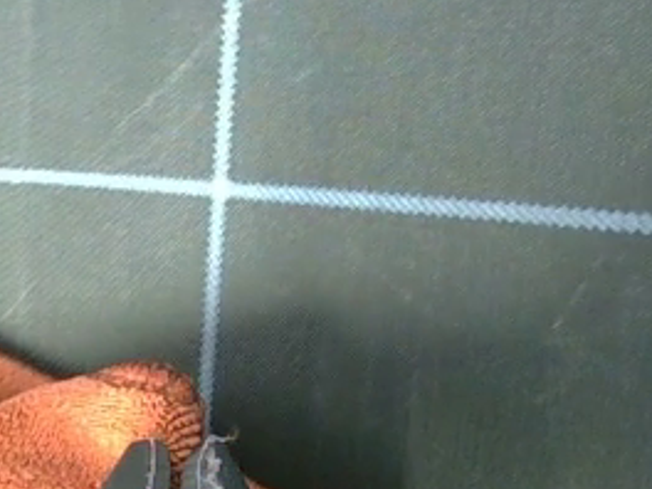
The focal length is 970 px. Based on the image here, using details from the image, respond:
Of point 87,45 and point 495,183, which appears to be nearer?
point 495,183

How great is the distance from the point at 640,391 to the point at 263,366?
69 millimetres

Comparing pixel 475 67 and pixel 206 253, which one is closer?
pixel 475 67

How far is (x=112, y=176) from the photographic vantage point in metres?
0.205

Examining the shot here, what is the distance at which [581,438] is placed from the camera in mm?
159

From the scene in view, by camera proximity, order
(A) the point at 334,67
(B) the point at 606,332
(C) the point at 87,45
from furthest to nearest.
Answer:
(C) the point at 87,45
(A) the point at 334,67
(B) the point at 606,332

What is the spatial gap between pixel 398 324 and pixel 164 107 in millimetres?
67

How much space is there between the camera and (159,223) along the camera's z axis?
0.199 meters

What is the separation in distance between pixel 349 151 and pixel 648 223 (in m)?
0.052

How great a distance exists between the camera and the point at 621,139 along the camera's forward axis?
156mm

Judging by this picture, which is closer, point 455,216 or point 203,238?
point 455,216

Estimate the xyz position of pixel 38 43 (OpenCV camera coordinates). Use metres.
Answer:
(-0.064, -0.045, 0.214)

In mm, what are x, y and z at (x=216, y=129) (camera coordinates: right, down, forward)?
(-22, -22, 192)

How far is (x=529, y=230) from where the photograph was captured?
16.2 cm

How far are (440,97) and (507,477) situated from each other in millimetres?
65

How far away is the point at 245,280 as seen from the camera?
189mm

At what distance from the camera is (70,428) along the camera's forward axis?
0.525 feet

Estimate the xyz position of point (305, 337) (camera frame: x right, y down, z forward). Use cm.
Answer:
(-0.4, 1.8, 18.3)

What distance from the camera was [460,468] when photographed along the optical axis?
16.8cm

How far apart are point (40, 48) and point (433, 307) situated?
4.23 inches

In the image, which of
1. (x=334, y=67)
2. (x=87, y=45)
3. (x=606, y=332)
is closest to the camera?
(x=606, y=332)

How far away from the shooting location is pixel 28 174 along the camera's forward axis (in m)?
0.217
